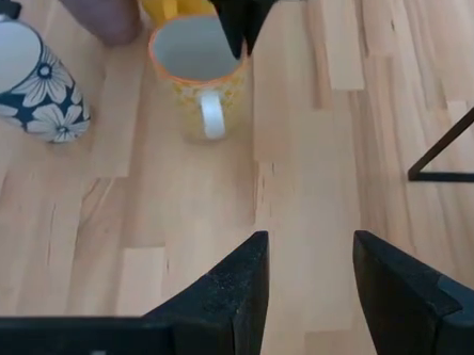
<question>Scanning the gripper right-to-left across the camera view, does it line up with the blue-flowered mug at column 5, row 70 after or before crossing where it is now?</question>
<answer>after</answer>
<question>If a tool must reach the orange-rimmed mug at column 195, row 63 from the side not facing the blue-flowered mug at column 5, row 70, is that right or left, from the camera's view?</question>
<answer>right</answer>
